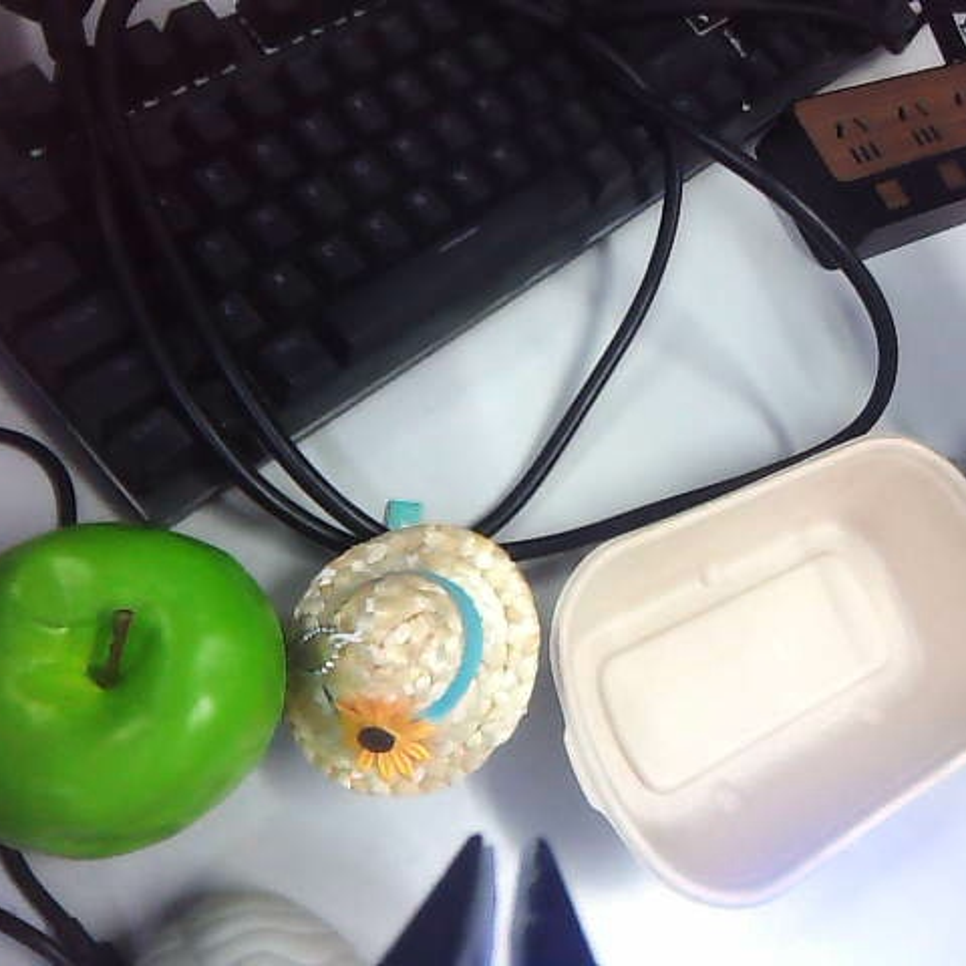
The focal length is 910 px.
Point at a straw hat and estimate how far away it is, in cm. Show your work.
Position in the image: (415, 628)
Edges: (413, 526), (413, 791)
Apparent size = 791 - 526 = 265 px
Real size ≈ 7.4 cm
Depth = focal length · real size / apparent size = 910 · 7.4 / 265 = 25.4 cm
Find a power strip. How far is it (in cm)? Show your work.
Position in the image: (898, 159)
Edges: (907, 75), (961, 223)
Apparent size = √((961 - 907)² + (223 - 75)²) = 158 px
Real size ≈ 7.5 cm
Depth = focal length · real size / apparent size = 910 · 7.5 / 158 = 43.2 cm
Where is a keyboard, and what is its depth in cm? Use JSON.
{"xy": [371, 172], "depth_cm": 30.7}
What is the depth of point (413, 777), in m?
0.243
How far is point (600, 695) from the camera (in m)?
0.313
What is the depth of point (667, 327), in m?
0.380
